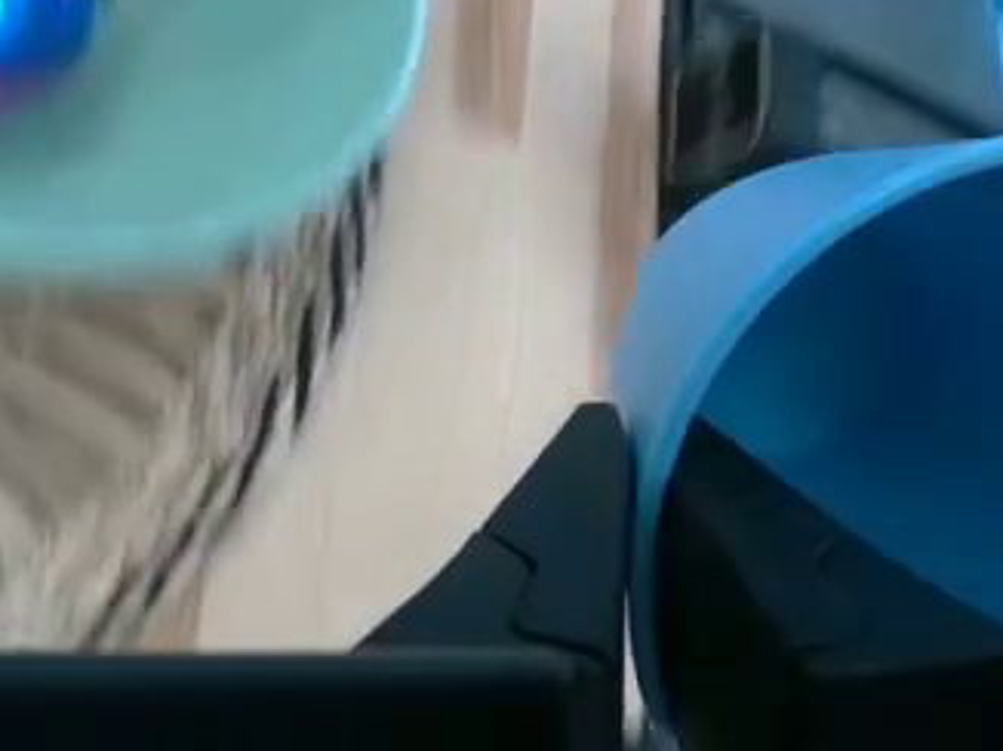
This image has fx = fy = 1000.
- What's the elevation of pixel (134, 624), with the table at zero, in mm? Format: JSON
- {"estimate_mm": 0}
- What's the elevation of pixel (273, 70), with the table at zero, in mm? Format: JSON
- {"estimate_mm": 46}
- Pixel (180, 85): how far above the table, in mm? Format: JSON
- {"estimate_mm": 29}
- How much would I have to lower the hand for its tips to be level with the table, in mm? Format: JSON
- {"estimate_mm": 161}
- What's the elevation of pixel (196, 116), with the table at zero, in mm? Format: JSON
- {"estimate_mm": 32}
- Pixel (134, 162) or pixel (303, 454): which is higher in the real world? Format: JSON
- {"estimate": "pixel (134, 162)"}
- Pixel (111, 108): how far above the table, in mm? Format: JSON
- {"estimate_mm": 19}
